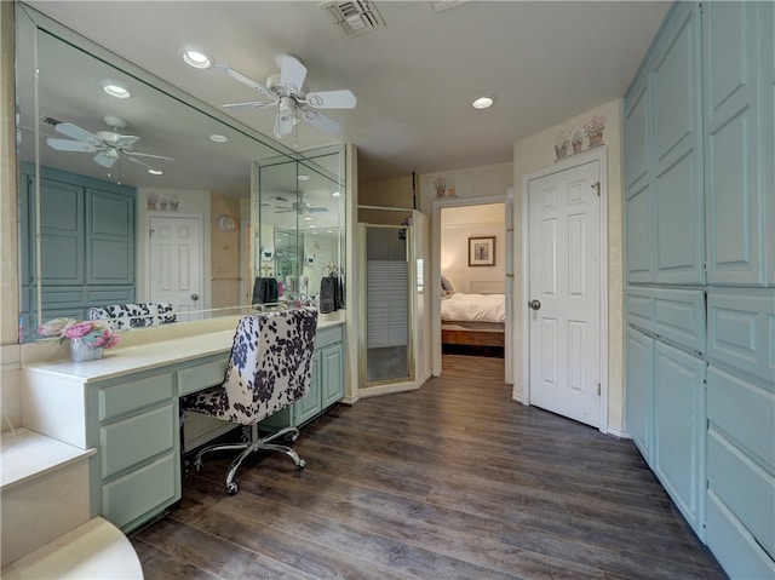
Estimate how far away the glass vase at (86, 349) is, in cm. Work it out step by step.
Opposite edges: (70, 350), (103, 350)
Actual size ≈ 15.7 cm
Size in pixels = 103 - 70 = 33 px
Focal length ≈ 310 px
Depth = focal length × actual size / size in pixels = 310 × 15.7 / 33 = 147.5 cm
